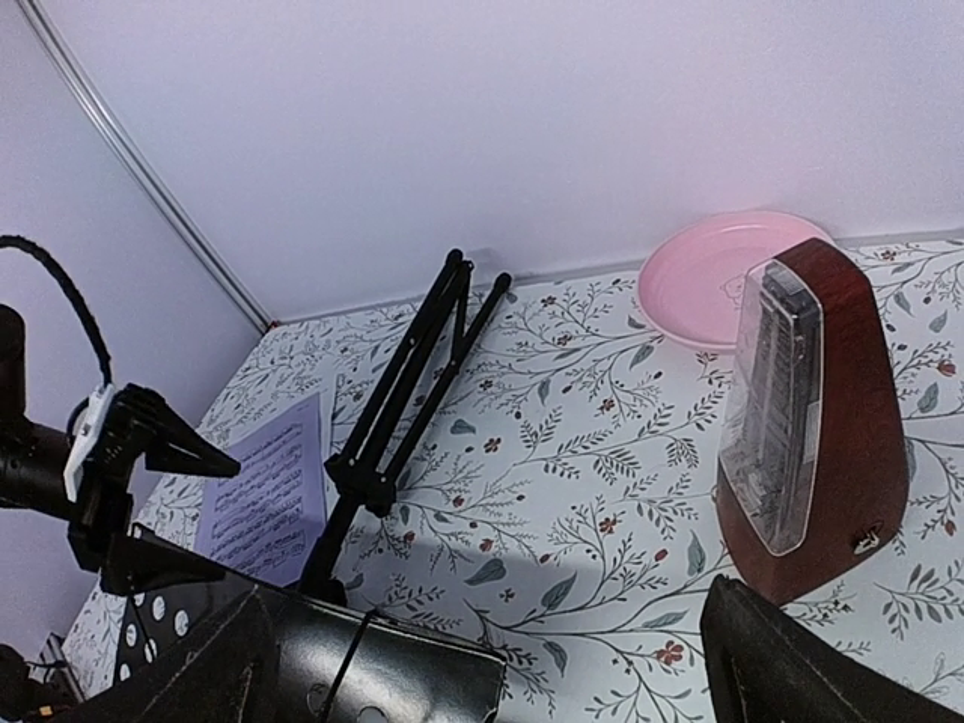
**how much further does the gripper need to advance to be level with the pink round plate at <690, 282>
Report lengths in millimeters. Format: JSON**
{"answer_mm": 398}

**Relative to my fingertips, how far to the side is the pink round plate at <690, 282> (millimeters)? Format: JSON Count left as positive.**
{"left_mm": -203}

